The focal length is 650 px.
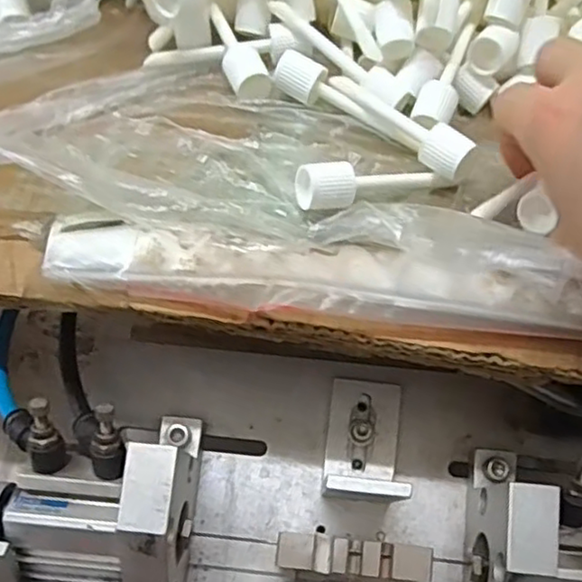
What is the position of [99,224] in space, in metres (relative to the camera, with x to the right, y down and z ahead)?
(-0.076, -0.024, 0.272)

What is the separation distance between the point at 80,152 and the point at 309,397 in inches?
6.24

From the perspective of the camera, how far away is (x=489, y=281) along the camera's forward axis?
25.5 centimetres

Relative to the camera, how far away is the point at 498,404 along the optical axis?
33.2 centimetres

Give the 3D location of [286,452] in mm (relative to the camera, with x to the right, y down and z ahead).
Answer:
(-2, 84, 325)

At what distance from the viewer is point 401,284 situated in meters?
0.256

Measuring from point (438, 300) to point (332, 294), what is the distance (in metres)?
0.041

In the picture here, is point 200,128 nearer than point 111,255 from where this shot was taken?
No

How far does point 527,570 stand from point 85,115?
282 millimetres

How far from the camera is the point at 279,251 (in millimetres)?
261

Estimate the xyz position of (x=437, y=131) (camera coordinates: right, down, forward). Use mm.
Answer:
(64, -66, 299)

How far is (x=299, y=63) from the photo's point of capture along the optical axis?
1.079 ft

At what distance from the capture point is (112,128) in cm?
32.7

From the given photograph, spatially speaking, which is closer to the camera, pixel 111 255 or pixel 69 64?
pixel 111 255

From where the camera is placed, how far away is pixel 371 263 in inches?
10.33

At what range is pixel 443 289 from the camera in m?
0.255

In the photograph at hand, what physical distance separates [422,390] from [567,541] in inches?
4.22

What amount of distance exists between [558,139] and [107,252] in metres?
0.170

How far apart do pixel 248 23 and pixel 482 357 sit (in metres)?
0.212

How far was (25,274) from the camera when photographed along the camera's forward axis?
0.273 meters
